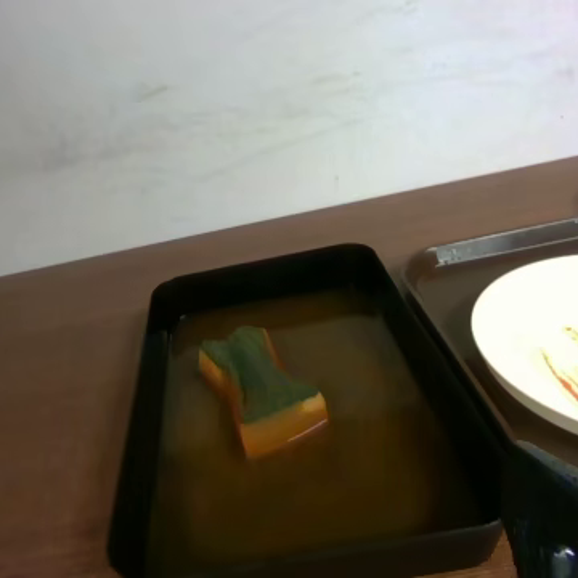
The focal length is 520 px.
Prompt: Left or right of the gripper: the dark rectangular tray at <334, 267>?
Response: That's right.

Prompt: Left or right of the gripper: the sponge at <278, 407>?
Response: That's right.

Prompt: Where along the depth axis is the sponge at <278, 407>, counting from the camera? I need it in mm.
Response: Depth: 315 mm.

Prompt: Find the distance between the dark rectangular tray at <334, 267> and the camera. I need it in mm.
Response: I'd estimate 446 mm.

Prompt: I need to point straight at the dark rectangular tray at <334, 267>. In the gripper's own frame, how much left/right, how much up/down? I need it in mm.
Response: It's 75 mm right and 107 mm down in the gripper's frame.

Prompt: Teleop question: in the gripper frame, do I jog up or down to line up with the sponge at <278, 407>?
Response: In the end effector's frame, pointing straight at the sponge at <278, 407> requires the gripper to move down.

